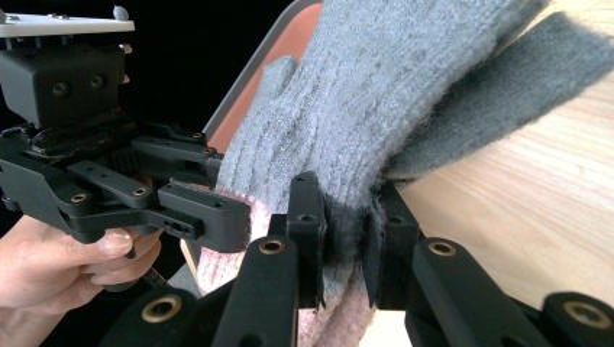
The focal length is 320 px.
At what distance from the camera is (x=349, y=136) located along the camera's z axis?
9.0 centimetres

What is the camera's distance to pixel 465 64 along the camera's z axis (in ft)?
0.24

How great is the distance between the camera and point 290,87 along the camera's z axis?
0.13 m

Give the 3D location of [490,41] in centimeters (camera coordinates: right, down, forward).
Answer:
(4.2, -3.0, 7.1)

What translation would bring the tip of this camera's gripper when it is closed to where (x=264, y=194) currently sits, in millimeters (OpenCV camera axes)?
(-25, 2, 8)

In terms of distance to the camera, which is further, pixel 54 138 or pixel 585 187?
pixel 585 187

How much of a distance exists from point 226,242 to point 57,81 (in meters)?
0.12

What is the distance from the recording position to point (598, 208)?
0.18 meters

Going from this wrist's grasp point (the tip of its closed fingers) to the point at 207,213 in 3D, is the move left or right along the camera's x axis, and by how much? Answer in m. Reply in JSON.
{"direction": "left", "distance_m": 0.049}

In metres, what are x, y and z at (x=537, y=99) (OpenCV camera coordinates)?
(0.049, -0.016, 0.067)

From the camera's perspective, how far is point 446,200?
244 mm

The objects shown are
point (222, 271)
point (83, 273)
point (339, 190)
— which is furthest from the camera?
point (83, 273)

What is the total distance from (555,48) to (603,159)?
0.599ft

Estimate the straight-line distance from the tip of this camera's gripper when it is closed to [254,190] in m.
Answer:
0.03

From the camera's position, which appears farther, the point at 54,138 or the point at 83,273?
the point at 83,273

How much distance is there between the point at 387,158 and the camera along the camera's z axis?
86 mm

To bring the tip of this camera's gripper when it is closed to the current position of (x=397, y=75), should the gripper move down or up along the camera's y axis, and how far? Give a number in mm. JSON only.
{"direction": "up", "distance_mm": 32}

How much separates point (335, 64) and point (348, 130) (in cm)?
2.9

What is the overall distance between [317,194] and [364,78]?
0.120 feet

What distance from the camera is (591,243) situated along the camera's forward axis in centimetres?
18.1

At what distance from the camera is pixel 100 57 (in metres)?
0.17

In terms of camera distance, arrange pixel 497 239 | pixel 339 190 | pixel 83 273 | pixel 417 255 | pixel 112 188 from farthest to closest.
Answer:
pixel 497 239 → pixel 83 273 → pixel 112 188 → pixel 339 190 → pixel 417 255

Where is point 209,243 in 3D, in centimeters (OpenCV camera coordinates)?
(-4.3, 3.1, 13.8)

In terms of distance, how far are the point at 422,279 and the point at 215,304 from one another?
4.1 cm

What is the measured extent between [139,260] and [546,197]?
0.26 meters

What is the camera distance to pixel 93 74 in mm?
166
